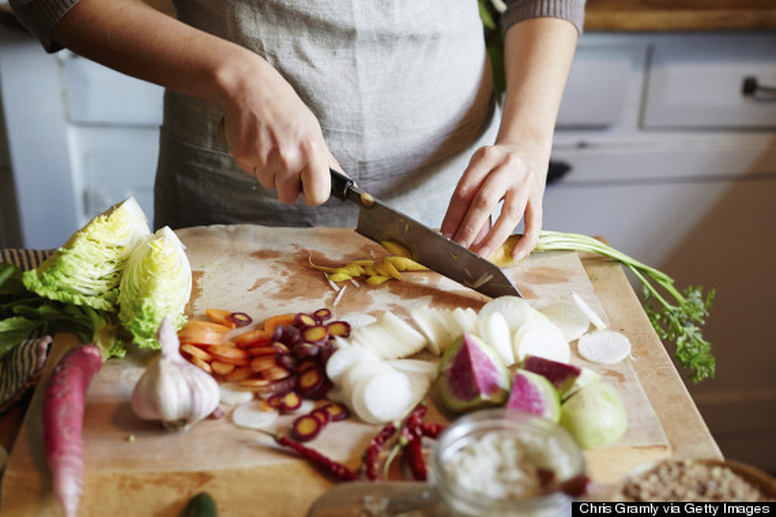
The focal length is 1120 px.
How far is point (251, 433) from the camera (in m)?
0.920
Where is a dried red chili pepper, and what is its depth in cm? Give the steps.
Position in the image: (317, 459)
Opposite edges: (275, 436), (354, 479)
Span in pixels = sqrt((354 - 275)^2 + (479 - 436)^2) = 90 px
True span: about 7.1 cm
Depth = focal length * true span / span in pixels = 1120 * 7.1 / 90 = 88.4 cm
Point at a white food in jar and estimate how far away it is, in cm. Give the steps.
Position in the image: (507, 465)
Opposite edges: (445, 470), (569, 459)
Span in pixels = sqrt((569 - 445)^2 + (470 - 459)^2) = 124 px
True span: about 8.7 cm
Depth = focal length * true span / span in pixels = 1120 * 8.7 / 124 = 78.6 cm
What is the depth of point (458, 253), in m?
1.079
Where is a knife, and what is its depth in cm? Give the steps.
Position in the image: (422, 242)
Opposite edges: (331, 187), (522, 297)
Span in pixels = sqrt((522 - 331)^2 + (297 - 187)^2) = 220 px
True span: about 21.4 cm
Depth = focal length * true span / span in pixels = 1120 * 21.4 / 220 = 108.9 cm
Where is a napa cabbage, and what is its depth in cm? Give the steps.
Position in the image: (91, 259)
Opposite edges: (46, 298), (143, 212)
Span in pixels = sqrt((143 - 46)^2 + (298 - 212)^2) = 130 px
True span: about 11.9 cm
Depth = focal length * true span / span in pixels = 1120 * 11.9 / 130 = 102.5 cm
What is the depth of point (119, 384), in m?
0.968
